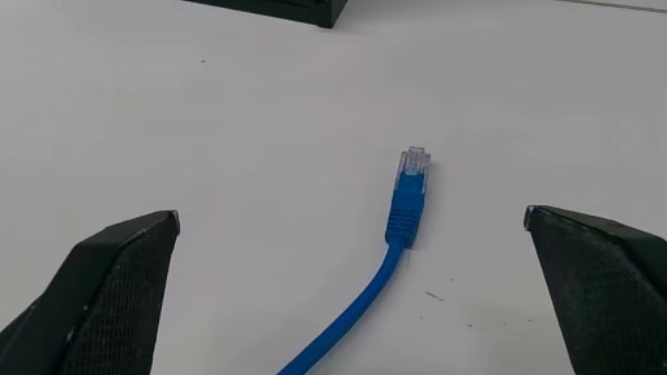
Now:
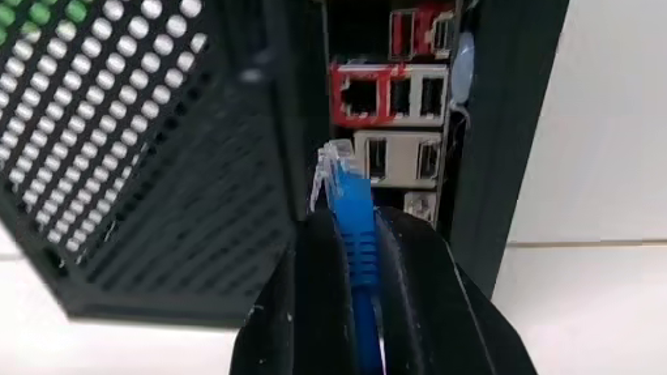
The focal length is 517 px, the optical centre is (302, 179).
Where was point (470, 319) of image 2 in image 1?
on the gripper
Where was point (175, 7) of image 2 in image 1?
out of view
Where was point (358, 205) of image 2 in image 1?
on the gripper
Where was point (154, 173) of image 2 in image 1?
out of view
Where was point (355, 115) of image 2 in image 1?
out of view
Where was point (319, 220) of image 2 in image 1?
on the gripper
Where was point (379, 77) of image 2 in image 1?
out of view
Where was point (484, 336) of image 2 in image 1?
on the gripper
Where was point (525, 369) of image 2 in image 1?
on the gripper
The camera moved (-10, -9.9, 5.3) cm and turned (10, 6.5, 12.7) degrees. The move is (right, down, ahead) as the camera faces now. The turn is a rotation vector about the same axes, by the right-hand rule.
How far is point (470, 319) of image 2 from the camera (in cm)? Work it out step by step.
Same point in image 1: it moves with the camera, so can't triangulate
Estimated depth ≈ 6.5 cm
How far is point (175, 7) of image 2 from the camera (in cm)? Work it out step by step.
Same point in image 1: out of view, so can't triangulate
Estimated depth ≈ 13.8 cm
